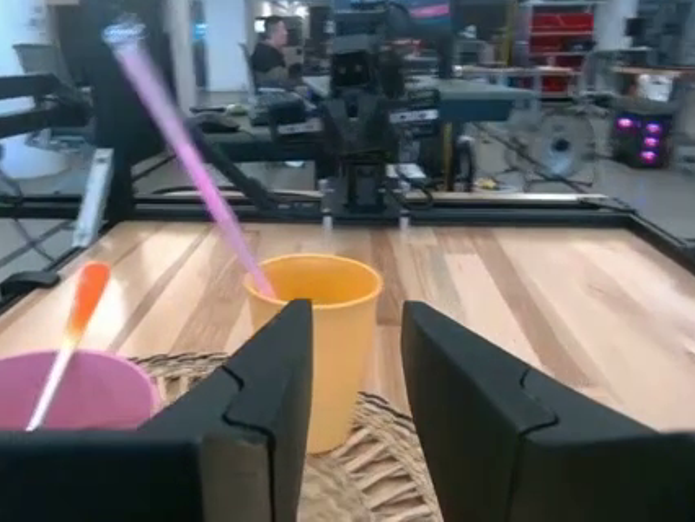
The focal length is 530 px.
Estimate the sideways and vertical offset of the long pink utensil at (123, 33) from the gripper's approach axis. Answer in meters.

left by 0.08 m and up by 0.06 m

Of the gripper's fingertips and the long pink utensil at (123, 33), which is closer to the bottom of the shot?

the gripper's fingertips

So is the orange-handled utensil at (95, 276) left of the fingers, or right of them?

left

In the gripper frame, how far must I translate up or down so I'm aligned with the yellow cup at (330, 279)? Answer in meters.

down by 0.09 m

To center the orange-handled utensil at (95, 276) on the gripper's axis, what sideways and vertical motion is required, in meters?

left by 0.14 m and down by 0.08 m

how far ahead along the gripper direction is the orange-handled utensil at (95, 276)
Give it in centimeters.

20 cm

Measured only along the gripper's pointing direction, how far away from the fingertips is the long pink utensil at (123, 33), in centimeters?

11 cm

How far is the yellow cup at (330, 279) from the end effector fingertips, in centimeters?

23 cm

